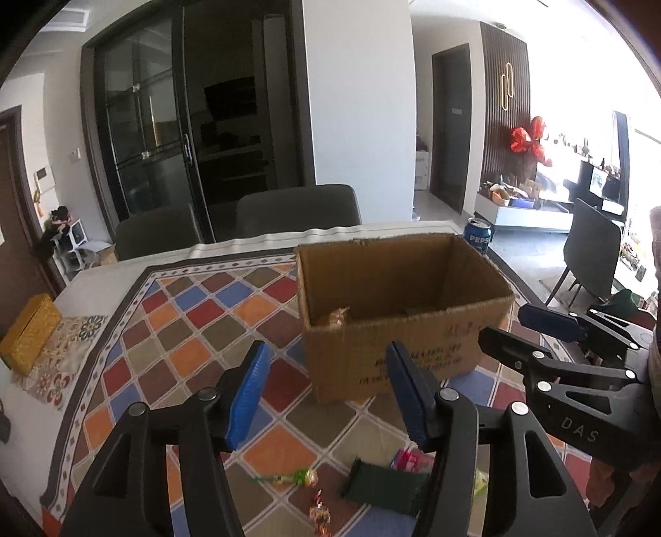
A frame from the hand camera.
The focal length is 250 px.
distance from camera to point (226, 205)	315cm
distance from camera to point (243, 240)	70cm
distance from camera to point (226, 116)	269cm
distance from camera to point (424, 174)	325cm
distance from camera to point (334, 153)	127cm
